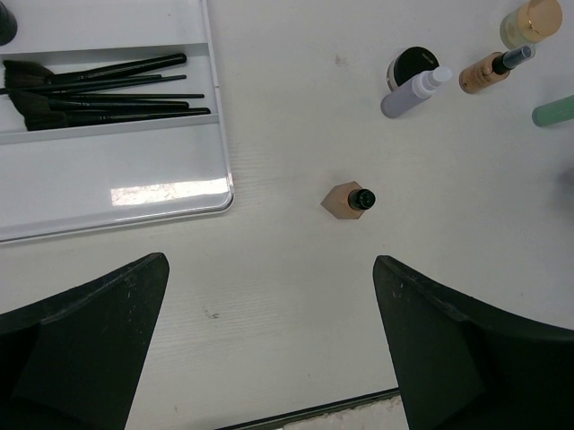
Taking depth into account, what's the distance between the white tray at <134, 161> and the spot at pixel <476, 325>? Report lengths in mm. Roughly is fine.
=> 395 mm
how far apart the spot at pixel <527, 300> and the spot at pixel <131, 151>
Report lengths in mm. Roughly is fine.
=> 577 mm
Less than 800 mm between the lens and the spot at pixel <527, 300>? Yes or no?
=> Yes
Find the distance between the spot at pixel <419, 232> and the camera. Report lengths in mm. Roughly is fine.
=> 472 mm
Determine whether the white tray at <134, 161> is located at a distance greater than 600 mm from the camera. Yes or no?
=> No
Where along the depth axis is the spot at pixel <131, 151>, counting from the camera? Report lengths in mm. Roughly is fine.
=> 395 mm
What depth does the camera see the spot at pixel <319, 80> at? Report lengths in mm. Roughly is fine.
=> 443 mm
